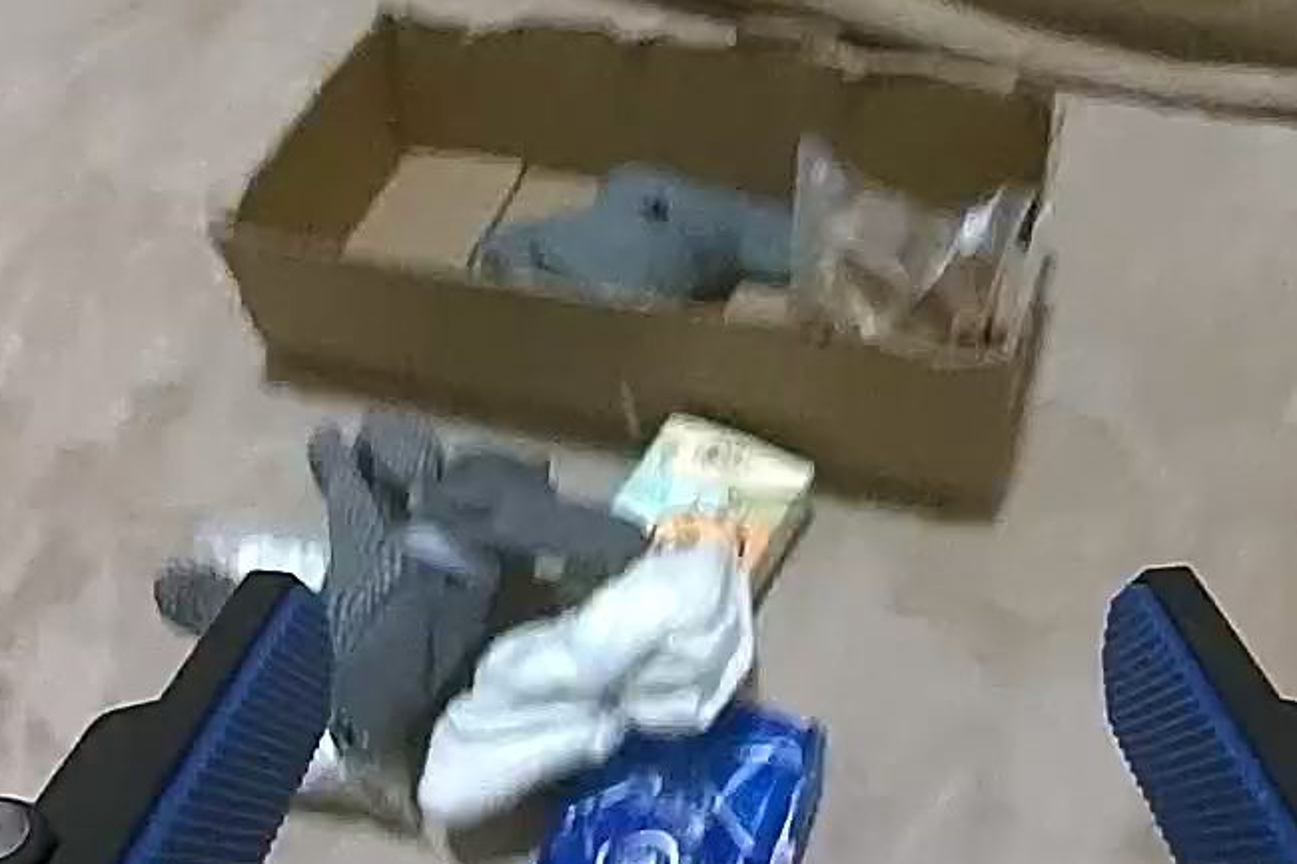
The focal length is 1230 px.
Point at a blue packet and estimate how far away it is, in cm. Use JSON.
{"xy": [677, 839], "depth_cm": 27.4}
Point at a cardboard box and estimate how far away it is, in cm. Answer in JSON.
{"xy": [617, 374], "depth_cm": 35.4}
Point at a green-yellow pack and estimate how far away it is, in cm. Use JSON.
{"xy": [725, 491], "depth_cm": 33.4}
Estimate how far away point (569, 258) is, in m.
0.366
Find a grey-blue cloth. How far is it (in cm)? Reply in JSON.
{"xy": [639, 232], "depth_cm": 37.7}
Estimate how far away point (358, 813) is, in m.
0.301
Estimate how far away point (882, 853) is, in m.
0.285
